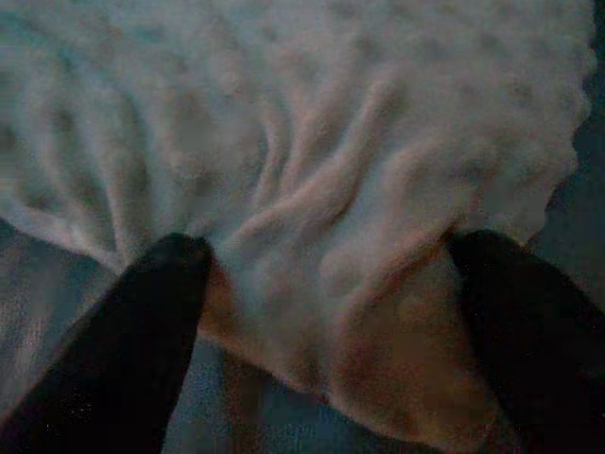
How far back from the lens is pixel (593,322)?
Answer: In this image, the depth of pixel (593,322) is roughly 61 millimetres.
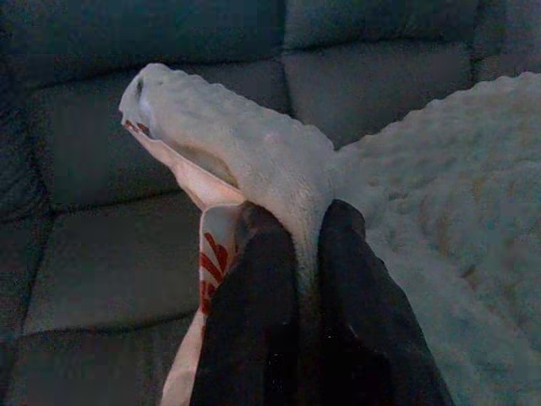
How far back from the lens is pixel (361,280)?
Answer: In this image, the depth of pixel (361,280) is roughly 63 millimetres.
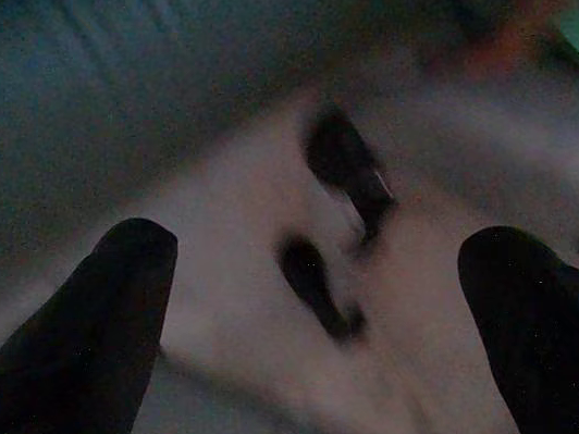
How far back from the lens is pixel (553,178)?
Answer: In this image, the depth of pixel (553,178) is roughly 239 millimetres.
